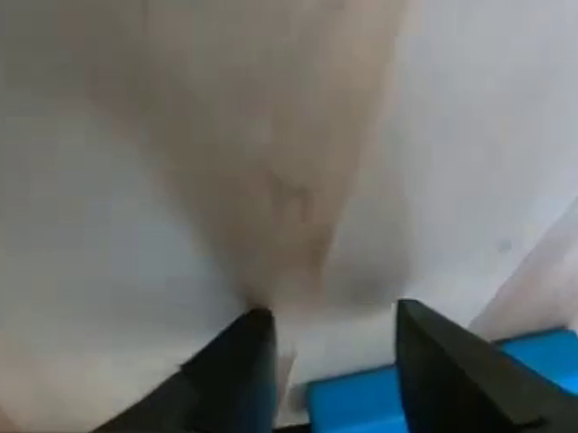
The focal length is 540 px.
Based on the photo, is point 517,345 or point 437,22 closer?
point 437,22

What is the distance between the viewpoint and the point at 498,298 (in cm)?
12.6

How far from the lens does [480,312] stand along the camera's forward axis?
130 millimetres

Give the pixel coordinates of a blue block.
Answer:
(538, 358)

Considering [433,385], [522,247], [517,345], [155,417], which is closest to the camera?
[155,417]

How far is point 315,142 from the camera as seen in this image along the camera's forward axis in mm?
74

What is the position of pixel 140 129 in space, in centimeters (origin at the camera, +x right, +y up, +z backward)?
(-1.8, 1.1, -6.7)

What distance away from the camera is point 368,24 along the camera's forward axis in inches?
2.43

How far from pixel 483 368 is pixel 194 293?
0.164 ft

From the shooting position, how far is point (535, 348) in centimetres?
14.4

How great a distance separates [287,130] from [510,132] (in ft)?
0.11

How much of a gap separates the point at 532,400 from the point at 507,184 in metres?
0.04

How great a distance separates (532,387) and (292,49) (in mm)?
52

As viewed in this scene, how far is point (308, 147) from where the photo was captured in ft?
0.24

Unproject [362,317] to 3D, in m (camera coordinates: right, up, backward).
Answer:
(0.016, -0.022, -0.116)

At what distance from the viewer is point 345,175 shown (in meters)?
0.08

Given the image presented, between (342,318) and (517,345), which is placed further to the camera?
(517,345)

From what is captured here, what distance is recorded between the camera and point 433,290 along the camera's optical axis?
0.379ft
